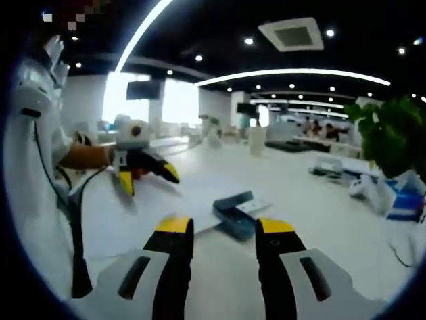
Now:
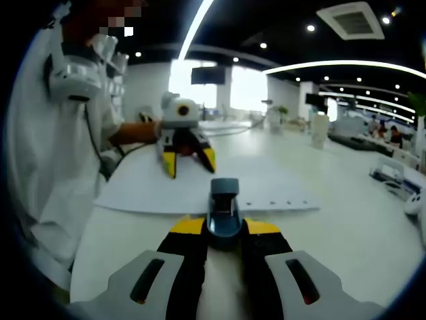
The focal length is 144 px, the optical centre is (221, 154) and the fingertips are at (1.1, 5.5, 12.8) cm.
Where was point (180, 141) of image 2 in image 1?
[133, 162]
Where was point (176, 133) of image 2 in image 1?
[129, 154]
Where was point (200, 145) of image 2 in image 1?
[157, 163]
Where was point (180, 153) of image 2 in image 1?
[135, 173]
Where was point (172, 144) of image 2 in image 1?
[127, 164]
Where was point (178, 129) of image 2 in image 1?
[130, 150]
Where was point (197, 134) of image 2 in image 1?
[151, 154]
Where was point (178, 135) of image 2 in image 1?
[130, 156]
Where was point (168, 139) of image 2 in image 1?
[122, 159]
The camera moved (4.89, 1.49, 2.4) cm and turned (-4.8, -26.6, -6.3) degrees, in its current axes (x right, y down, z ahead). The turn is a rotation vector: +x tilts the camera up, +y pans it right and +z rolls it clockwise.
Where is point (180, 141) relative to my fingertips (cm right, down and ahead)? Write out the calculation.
Match in image 1: (133, 162)
Lens distortion: too large to triangulate
Depth by eye ≈ 30.5 cm
Right of the camera ≈ -9.1 cm
Down from the camera ≈ -2.8 cm
Offset = (right, down, depth) - fingertips = (-9.1, -2.8, 30.5) - (1.1, 5.5, 12.8) = (-10.2, -8.3, 17.7) cm
Between the fingers? no
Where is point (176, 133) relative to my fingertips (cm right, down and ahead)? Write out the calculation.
Match in image 1: (129, 154)
Lens distortion: too large to triangulate
Depth by eye ≈ 28.9 cm
Right of the camera ≈ -9.4 cm
Down from the camera ≈ -4.3 cm
Offset = (right, down, depth) - fingertips = (-9.4, -4.3, 28.9) - (1.1, 5.5, 12.8) = (-10.5, -9.8, 16.1) cm
Between the fingers? no
